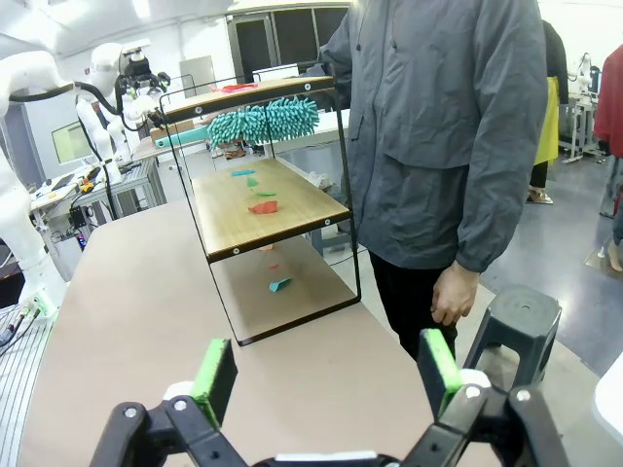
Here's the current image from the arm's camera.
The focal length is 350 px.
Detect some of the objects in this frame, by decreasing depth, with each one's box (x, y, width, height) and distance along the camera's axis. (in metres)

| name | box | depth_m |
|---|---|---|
| gray plastic stool | [464, 286, 97, 101] | 0.962 |
| green paper scrap | [270, 278, 22, 15] | 0.619 |
| red paper scrap | [248, 201, 29, 14] | 0.526 |

